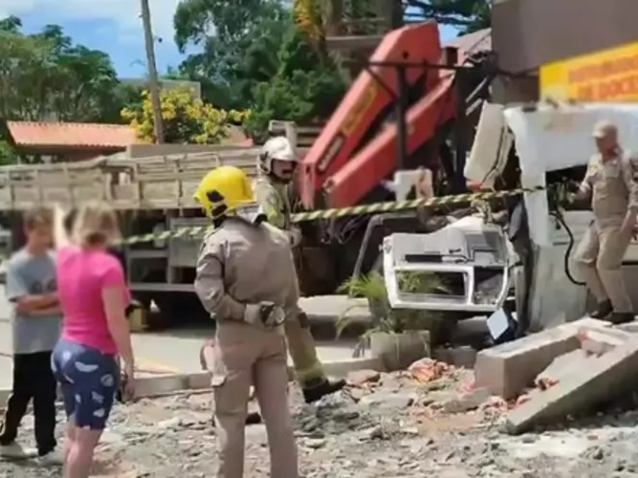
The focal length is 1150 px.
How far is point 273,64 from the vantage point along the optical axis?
31.1ft

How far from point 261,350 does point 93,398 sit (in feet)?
2.52

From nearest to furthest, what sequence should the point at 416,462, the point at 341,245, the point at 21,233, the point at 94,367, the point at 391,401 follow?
the point at 21,233, the point at 94,367, the point at 416,462, the point at 391,401, the point at 341,245

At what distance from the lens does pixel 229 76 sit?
276 inches

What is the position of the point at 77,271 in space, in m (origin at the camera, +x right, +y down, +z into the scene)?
(-0.87, 0.12, 4.19)

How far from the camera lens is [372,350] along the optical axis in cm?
856

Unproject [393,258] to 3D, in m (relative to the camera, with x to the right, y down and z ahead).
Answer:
(0.58, 0.15, 8.95)

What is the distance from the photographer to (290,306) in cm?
556

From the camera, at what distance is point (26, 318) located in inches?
210

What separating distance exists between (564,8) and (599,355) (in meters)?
4.03

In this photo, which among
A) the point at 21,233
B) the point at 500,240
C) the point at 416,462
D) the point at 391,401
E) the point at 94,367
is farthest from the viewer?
the point at 500,240

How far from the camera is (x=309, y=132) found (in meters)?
10.6

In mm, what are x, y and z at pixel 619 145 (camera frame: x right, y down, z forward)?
(1826, -567, 6924)

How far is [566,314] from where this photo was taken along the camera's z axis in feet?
27.4

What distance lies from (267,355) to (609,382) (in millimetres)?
2219

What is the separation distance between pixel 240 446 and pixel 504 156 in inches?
161

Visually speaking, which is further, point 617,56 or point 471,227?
point 471,227

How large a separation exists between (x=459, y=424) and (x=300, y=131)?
462 centimetres

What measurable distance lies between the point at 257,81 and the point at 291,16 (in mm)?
3345

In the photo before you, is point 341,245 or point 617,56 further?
point 341,245

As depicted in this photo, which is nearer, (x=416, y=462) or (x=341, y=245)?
(x=416, y=462)

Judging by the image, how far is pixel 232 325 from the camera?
16.5 ft

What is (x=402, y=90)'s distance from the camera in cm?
1048
